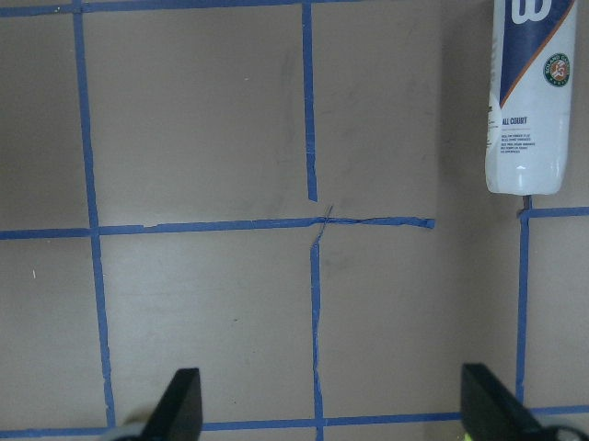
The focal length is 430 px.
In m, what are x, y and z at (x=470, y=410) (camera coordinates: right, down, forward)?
(0.056, 0.061, 0.137)

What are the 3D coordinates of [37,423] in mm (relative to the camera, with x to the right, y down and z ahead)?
(-305, 238, 501)

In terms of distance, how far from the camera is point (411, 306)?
0.49 meters

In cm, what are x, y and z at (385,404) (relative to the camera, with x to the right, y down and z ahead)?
(10.5, 21.6, 50.3)

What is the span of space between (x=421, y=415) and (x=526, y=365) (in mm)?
137

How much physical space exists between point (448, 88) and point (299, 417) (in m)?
0.41

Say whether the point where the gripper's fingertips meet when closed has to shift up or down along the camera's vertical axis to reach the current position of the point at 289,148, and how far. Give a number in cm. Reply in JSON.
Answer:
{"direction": "up", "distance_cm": 13.9}

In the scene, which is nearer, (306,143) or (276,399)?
(306,143)

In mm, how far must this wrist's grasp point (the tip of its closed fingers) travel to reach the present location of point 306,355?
349

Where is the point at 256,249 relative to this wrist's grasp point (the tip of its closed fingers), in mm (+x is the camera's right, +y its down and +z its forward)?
(-57, -27, 321)

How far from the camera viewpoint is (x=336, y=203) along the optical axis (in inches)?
18.77

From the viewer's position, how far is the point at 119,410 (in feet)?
1.64

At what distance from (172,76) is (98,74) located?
79 millimetres

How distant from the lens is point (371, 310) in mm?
491

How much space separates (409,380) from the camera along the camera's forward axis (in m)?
0.50

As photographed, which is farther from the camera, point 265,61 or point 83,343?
point 83,343

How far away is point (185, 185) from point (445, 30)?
1.077 feet

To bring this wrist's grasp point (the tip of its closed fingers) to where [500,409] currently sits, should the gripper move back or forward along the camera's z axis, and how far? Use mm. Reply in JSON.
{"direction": "back", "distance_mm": 44}

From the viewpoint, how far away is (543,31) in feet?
1.29

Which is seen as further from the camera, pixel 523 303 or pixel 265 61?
pixel 523 303

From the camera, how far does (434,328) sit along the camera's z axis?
0.49m

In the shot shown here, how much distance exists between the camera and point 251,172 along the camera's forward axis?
0.47 m

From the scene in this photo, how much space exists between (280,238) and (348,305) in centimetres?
11.0

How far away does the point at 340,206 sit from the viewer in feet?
1.57

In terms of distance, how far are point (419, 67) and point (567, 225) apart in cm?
24.6
